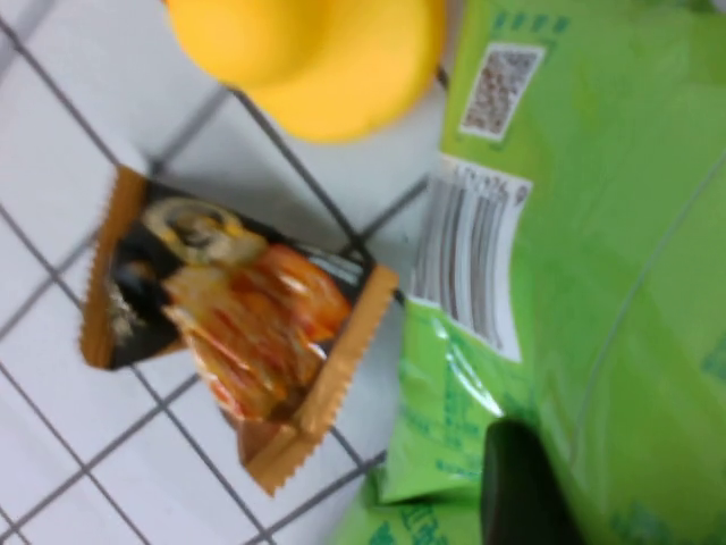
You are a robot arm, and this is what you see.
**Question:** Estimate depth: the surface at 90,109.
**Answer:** ~176 millimetres

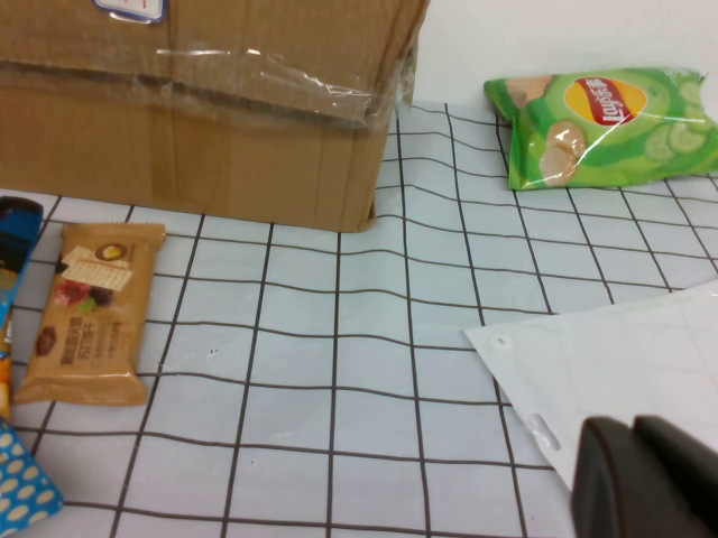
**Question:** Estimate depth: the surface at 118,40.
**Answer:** ~375 millimetres

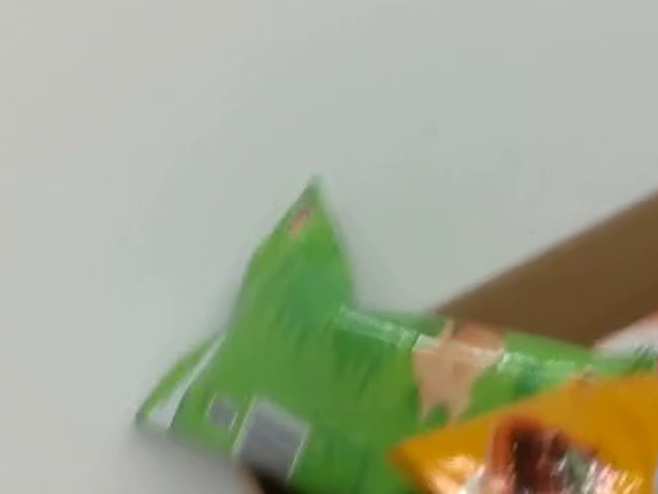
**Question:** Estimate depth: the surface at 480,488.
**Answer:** ~448 millimetres

